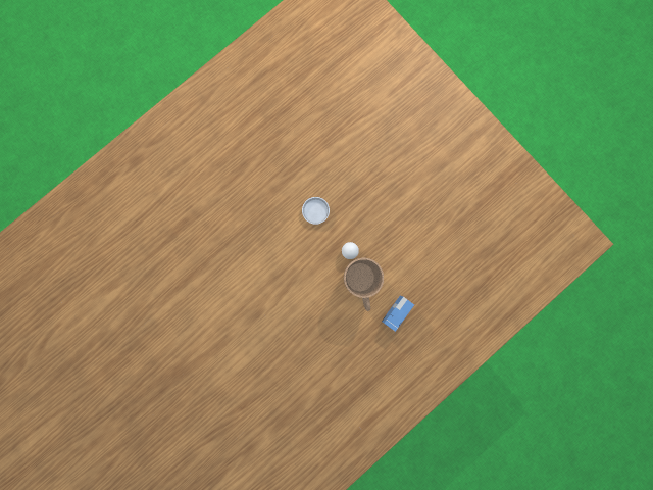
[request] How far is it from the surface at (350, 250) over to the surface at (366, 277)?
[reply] Around 8 cm
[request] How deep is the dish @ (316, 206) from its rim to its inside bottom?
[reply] Around 1 cm
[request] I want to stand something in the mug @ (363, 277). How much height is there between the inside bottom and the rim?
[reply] Around 9 cm
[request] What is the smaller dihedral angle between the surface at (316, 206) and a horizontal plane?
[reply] Around 1°
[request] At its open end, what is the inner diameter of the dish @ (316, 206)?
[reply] Around 6 cm
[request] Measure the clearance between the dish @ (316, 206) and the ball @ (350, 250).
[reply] Around 7 cm
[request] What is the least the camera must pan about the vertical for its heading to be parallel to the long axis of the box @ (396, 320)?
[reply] Around 35°
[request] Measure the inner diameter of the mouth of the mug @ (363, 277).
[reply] Around 8 cm
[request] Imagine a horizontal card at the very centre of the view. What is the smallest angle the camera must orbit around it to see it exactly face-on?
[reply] Around 4°
